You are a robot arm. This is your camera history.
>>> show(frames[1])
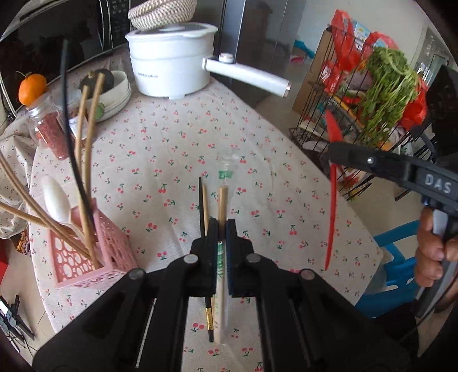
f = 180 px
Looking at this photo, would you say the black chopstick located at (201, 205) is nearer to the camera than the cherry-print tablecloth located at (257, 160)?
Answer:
Yes
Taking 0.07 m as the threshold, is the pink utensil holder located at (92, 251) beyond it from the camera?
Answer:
Yes
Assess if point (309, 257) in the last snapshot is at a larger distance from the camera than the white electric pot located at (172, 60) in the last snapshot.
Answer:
No
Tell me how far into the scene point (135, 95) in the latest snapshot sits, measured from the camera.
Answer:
~0.407 m
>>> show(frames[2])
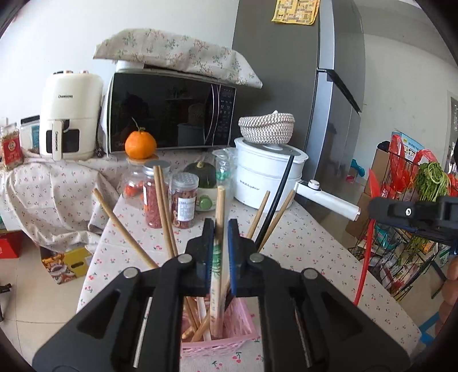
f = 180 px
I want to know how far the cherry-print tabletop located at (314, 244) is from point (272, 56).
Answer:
~0.768 m
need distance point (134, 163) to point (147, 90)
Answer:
~0.224 m
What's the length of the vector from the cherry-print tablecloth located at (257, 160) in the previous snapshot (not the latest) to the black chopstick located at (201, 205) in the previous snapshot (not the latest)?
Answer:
~0.138 m
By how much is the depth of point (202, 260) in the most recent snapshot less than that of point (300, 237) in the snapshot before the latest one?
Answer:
0.164 m
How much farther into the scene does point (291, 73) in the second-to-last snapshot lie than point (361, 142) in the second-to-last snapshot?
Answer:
~1.266 m
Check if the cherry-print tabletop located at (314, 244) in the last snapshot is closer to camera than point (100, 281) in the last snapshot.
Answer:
No
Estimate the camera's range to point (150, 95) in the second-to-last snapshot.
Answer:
~0.409 m
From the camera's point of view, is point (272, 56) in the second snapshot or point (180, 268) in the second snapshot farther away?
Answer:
Point (272, 56) in the second snapshot
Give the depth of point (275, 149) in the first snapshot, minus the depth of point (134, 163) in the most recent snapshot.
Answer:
-0.053 m
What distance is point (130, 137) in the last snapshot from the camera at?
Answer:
~0.386 m
